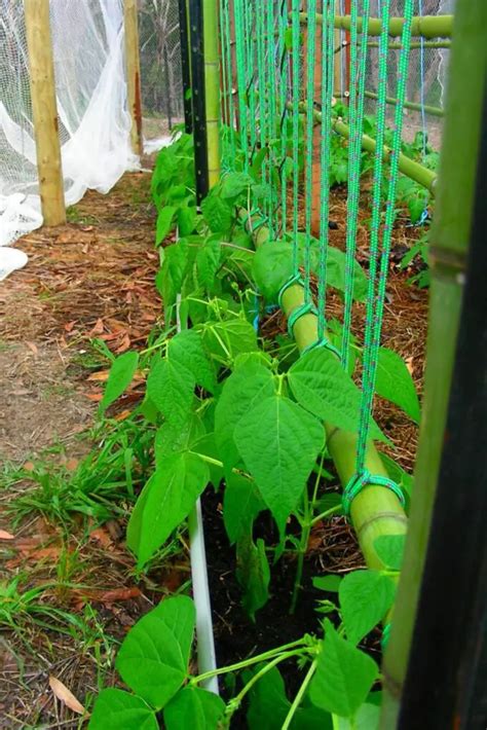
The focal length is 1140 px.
How far is the green leaf at 279,450 from the white pvc pipe at 200,581 in m? Number only.
=> 0.42
The green leaf at 279,450: how wide in m? Number only.
=> 0.09
Could you tell me how long the green leaf at 279,450 is in the real world in m? Number only.
=> 0.15
the depth at the green leaf at 279,450 in m? Number only.
=> 1.23
